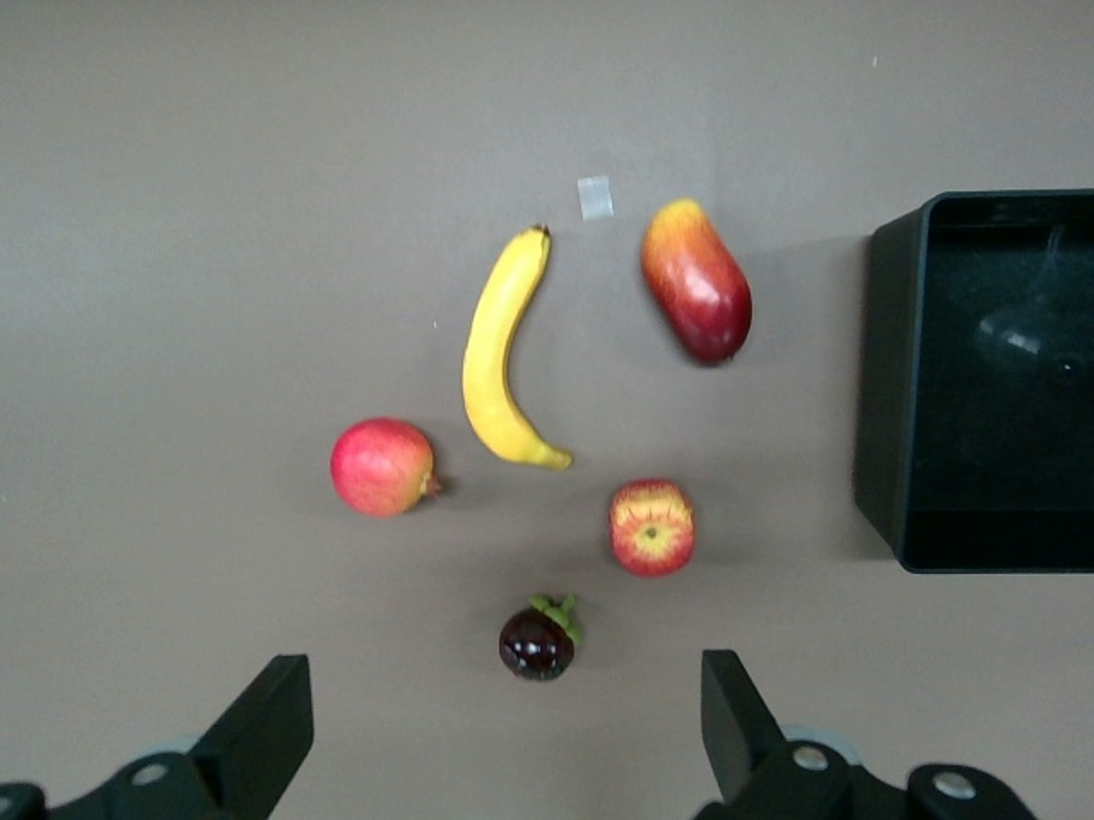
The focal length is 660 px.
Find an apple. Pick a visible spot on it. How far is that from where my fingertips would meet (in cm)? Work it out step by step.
Where the fingertips would meet: pixel (510, 667), depth ≈ 16.4 cm
Apple: pixel (652, 521), depth ≈ 48.7 cm
Ahead = object depth − fingertip depth = 48.7 − 16.4 = 32.3 cm
Right of the fingertips ≈ 8.3 cm
Down from the fingertips ≈ 1.4 cm
Straight-line distance = √(ahead² + right² + down²) = √(32.3² + 8.3² + 1.4²) = 33.4 cm
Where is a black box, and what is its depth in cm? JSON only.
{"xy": [975, 443], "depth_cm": 51.8}
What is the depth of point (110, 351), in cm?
56.2
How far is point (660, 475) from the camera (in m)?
0.542
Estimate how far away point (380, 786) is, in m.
0.601
